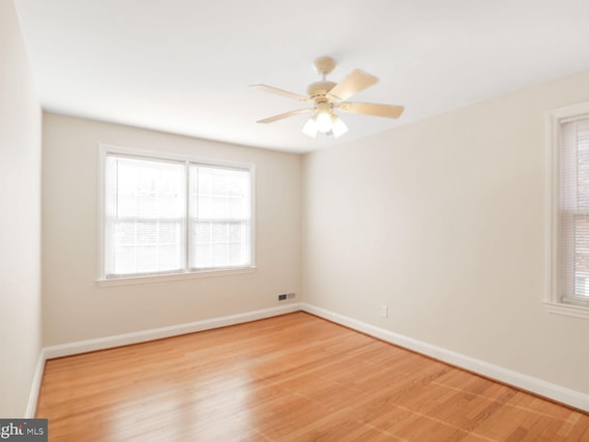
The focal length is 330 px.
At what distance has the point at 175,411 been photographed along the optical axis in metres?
2.48

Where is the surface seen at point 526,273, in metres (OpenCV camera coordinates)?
(1.96, 0.44, 2.68)

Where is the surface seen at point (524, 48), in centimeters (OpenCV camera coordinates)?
(152, -114, 210)

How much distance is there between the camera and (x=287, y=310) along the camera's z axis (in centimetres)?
517

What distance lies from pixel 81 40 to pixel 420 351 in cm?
396

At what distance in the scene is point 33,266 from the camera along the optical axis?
2751 mm

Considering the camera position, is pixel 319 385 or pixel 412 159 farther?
pixel 412 159

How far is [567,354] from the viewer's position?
245 centimetres

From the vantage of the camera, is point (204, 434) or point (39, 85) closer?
point (204, 434)

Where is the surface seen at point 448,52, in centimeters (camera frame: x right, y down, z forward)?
(104, -114, 216)

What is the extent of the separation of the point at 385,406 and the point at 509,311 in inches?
54.0

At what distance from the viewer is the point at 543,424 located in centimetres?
221

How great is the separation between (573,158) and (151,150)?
4244mm

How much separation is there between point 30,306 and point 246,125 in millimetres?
2585

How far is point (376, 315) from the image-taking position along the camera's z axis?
13.3ft

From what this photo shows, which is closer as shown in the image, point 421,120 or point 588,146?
point 588,146

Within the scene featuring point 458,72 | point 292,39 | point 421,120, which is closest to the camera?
point 292,39

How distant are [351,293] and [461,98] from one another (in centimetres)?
268

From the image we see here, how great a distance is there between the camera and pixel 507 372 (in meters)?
2.78

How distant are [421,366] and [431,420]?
0.92 m

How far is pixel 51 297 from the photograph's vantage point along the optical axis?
3488 millimetres

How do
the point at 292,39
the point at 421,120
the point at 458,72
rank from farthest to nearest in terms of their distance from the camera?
the point at 421,120, the point at 458,72, the point at 292,39

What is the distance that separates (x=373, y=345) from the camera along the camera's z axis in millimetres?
3776
